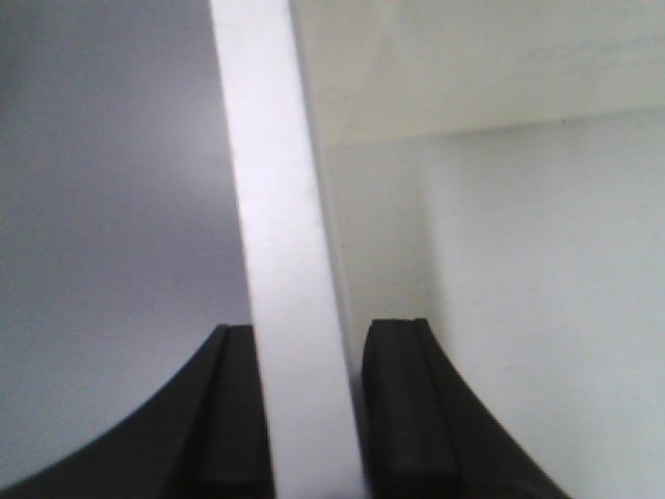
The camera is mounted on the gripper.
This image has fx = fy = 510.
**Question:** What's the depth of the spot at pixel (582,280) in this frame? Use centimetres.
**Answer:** 30.9

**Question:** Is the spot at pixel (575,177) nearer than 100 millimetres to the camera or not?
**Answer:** no

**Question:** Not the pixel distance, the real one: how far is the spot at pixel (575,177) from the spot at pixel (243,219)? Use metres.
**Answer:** 0.289

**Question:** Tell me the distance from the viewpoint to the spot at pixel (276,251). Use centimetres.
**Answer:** 9.1

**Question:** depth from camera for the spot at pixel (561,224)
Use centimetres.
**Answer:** 31.5

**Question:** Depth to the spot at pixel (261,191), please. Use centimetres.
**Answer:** 9.3

